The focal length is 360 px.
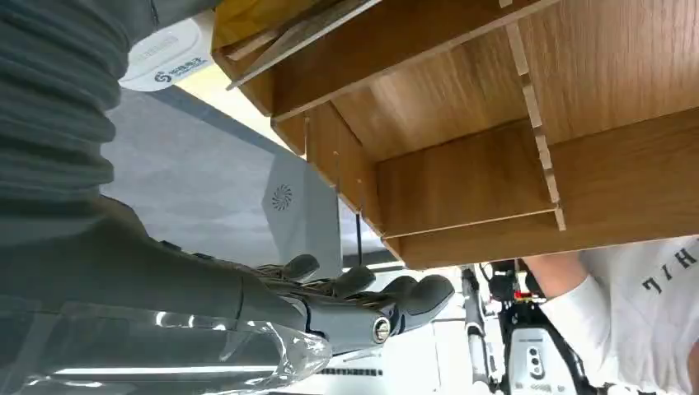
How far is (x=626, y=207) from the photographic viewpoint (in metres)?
0.183

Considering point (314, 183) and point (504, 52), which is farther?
point (314, 183)

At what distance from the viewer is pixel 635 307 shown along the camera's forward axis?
0.681 meters

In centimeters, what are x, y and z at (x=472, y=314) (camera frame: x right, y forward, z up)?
(64.3, 186.5, -60.5)

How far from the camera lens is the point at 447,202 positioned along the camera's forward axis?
20.6 centimetres

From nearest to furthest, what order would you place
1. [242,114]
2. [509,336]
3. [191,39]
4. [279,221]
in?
[191,39] → [242,114] → [279,221] → [509,336]

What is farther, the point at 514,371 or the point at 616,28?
the point at 514,371

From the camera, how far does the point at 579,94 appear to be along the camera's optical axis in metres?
0.184

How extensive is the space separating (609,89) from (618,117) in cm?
2.3

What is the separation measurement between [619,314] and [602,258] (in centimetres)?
11.3

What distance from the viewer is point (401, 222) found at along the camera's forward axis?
0.217 metres

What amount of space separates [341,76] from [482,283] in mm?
2033

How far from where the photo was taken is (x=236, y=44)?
0.440 feet

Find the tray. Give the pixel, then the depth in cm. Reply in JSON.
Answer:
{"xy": [494, 108], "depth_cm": 19.7}

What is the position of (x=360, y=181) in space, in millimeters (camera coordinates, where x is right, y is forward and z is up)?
(6, 216, 11)

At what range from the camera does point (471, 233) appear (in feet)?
0.732

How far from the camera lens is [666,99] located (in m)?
0.183

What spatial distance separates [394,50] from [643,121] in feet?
0.525
